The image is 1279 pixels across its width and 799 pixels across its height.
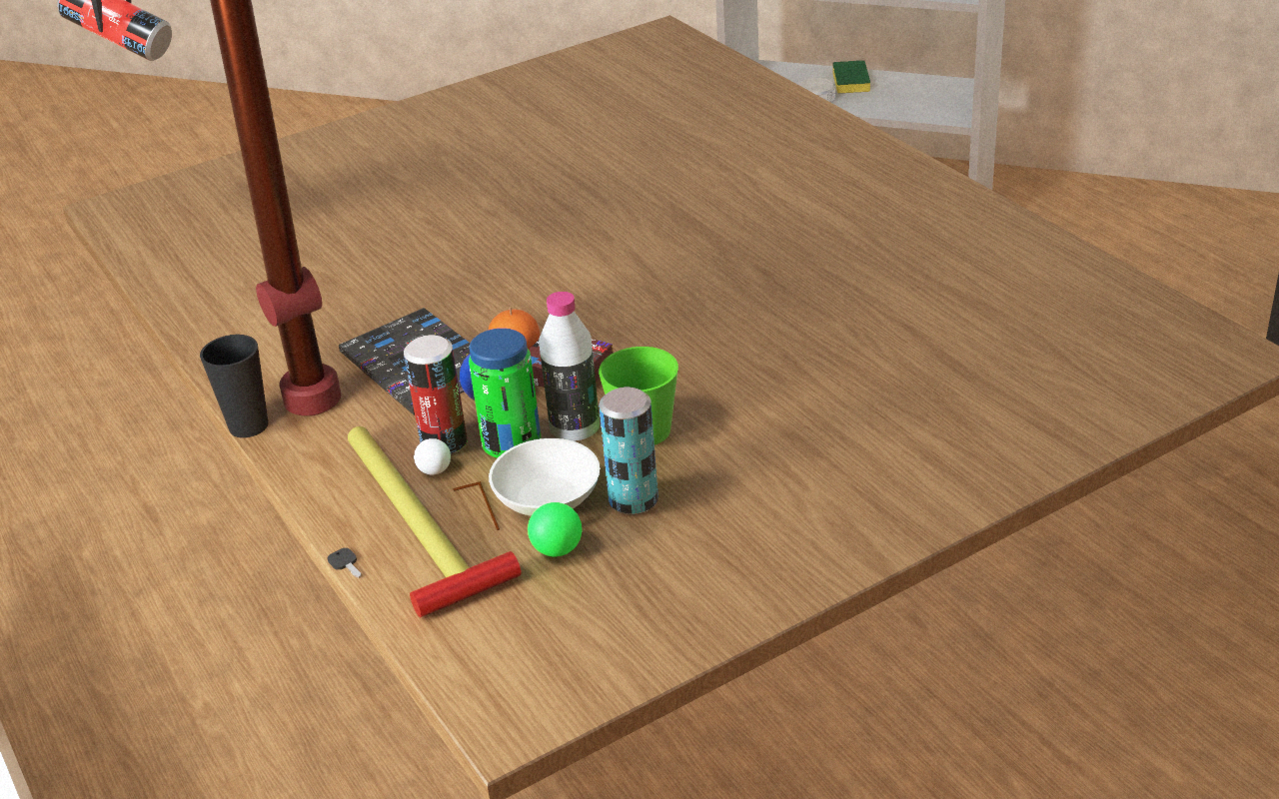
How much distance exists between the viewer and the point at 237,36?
1597mm

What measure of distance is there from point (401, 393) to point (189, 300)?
1.322ft

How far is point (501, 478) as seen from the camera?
68.17 inches

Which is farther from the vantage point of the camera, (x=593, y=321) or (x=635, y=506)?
(x=593, y=321)

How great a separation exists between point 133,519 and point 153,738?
22.97 inches

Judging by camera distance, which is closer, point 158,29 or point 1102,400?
point 1102,400

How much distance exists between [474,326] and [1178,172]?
2.344m

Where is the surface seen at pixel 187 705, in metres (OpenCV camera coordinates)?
(-0.739, 0.500, 2.629)

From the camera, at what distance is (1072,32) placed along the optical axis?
12.080 ft

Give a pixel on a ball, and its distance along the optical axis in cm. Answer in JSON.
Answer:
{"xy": [432, 456], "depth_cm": 175.3}

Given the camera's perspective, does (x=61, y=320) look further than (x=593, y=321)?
Yes

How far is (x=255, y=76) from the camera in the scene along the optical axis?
163.1cm

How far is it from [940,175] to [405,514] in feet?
3.199

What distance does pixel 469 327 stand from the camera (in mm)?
2019

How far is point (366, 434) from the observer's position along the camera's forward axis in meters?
1.806

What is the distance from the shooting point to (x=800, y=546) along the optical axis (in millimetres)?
1641

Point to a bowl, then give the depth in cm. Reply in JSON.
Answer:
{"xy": [544, 474], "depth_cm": 175.7}

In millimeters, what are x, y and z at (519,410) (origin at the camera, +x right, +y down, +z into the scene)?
(-131, 13, 1750)

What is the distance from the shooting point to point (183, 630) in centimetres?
277.5
